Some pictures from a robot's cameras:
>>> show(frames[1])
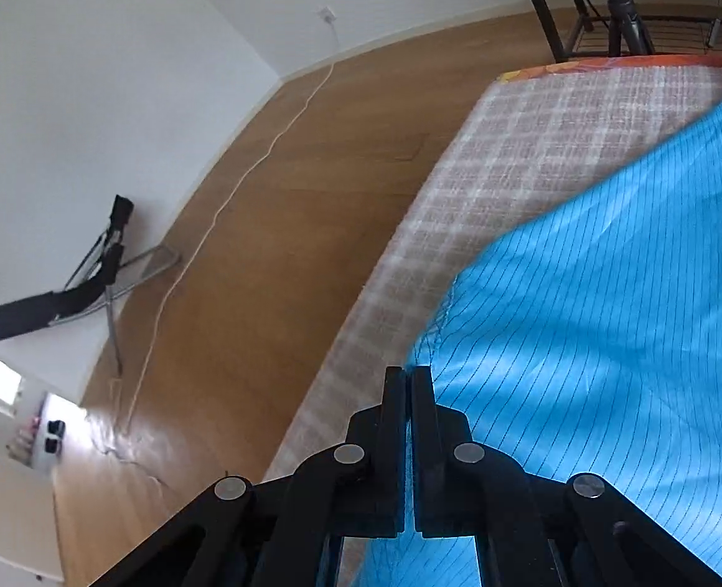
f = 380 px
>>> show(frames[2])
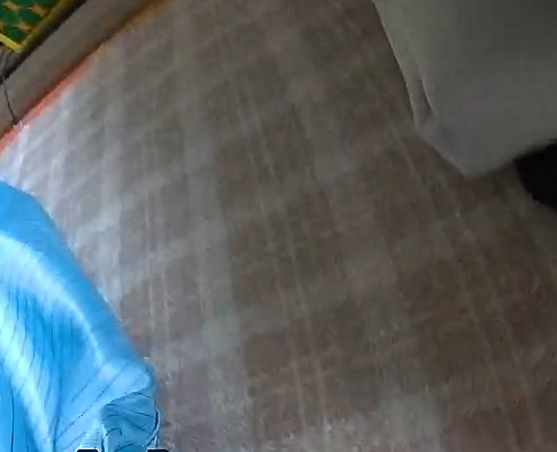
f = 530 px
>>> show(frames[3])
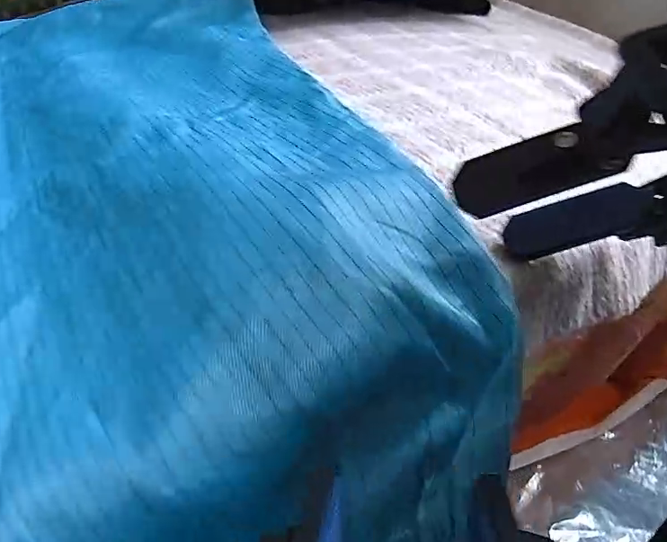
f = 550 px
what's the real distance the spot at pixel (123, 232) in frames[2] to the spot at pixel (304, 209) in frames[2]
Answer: 8.1cm
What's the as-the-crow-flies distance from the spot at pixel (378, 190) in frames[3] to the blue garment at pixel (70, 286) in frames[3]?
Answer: 11.2cm
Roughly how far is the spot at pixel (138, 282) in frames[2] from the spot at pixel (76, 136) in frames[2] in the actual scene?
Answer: 13.2cm
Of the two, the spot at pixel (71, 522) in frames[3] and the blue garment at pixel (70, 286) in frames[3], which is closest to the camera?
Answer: the spot at pixel (71, 522) in frames[3]
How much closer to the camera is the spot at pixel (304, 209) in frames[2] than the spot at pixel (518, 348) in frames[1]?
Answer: 3.3cm
